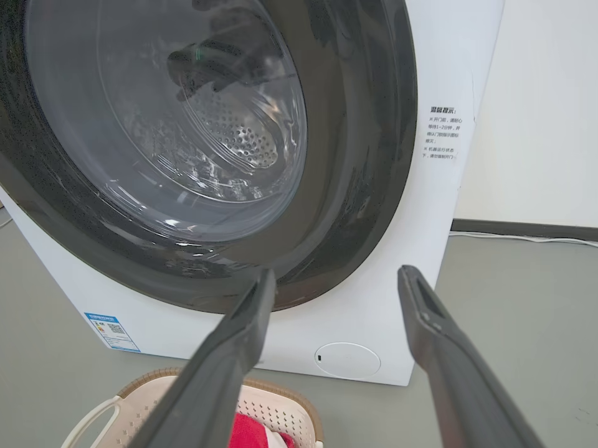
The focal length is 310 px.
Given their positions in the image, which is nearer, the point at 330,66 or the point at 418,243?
the point at 330,66

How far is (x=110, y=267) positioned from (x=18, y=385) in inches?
18.57

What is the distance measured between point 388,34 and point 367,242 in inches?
6.96

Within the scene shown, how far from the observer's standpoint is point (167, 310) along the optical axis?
0.527m

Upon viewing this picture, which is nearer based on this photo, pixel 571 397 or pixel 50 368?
pixel 571 397

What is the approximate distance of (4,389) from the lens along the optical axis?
25.63 inches

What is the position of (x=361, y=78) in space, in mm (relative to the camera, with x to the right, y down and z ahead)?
(45, -106, 219)

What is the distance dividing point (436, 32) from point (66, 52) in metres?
0.362

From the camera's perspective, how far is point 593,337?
1.772 feet

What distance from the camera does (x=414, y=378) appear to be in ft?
1.779

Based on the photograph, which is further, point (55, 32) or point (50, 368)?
point (50, 368)

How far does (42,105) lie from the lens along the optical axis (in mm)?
357

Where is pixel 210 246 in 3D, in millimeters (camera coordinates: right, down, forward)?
(-110, 28, 402)

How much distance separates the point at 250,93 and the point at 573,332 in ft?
2.420

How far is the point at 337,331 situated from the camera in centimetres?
46.6

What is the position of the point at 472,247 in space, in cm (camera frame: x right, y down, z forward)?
(46.7, 6.6, 78.7)

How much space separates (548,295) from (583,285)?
0.328ft

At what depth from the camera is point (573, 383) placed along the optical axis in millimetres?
485

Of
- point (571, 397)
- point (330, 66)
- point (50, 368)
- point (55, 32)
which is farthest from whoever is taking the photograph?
point (50, 368)

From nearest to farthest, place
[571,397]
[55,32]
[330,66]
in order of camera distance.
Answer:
[330,66] < [55,32] < [571,397]

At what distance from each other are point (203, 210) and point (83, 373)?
1.689 ft

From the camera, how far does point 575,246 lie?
741mm

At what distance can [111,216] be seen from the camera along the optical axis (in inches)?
16.27
